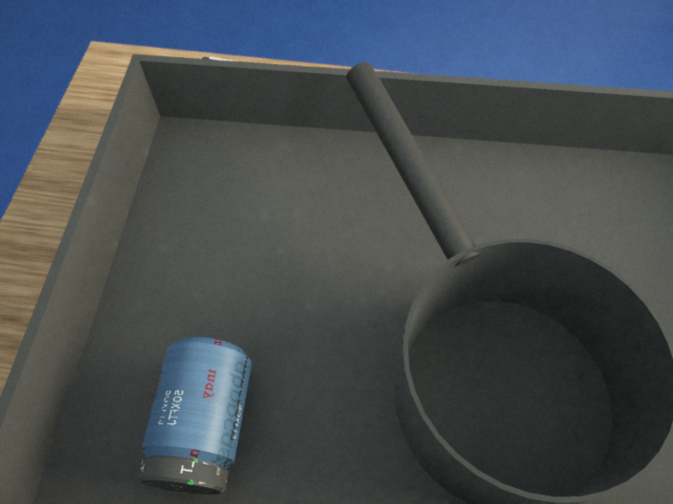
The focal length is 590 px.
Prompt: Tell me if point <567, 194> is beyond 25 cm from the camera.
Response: yes

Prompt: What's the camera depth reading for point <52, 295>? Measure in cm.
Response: about 41.5 cm

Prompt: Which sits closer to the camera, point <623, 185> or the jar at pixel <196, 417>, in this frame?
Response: the jar at pixel <196, 417>

